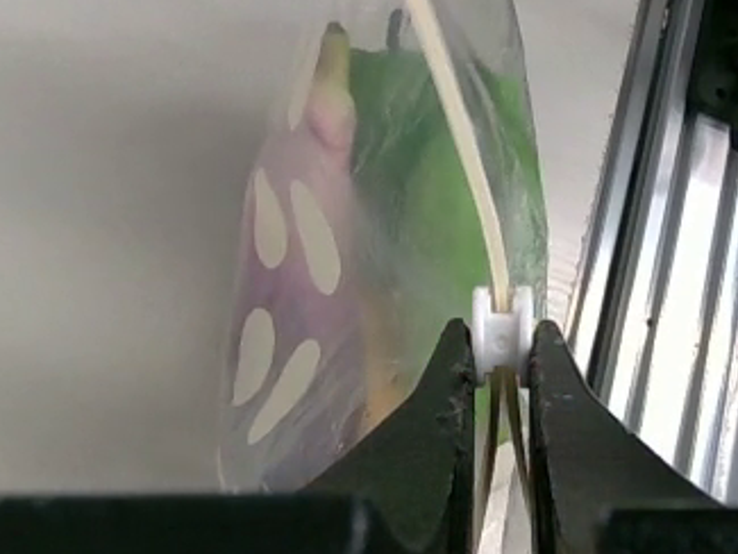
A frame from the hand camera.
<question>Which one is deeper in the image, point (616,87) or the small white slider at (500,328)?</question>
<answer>point (616,87)</answer>
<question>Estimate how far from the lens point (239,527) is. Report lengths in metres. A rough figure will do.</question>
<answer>~0.04 metres</answer>
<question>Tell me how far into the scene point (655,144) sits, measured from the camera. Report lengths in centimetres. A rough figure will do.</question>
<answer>~45 centimetres</answer>
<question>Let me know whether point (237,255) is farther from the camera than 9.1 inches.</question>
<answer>yes</answer>
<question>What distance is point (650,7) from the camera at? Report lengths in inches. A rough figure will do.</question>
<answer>~19 inches</answer>
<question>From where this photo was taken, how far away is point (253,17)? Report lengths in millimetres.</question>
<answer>~430 millimetres</answer>
